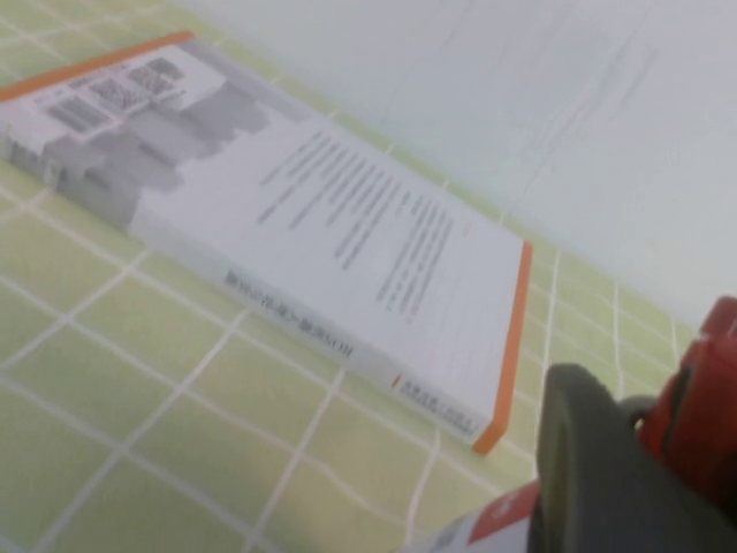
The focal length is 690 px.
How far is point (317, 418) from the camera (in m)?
0.266
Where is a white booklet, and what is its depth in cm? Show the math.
Pixel: (157, 133)
Edges: (56, 71), (516, 354)
Apparent size = √((516 - 56)² + (354 - 71)²) = 540 px
Real size ≈ 25.9 cm
Depth = focal length · real size / apparent size = 690 · 25.9 / 540 = 33.1 cm
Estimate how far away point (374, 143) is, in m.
0.497
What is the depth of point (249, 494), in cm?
22.7
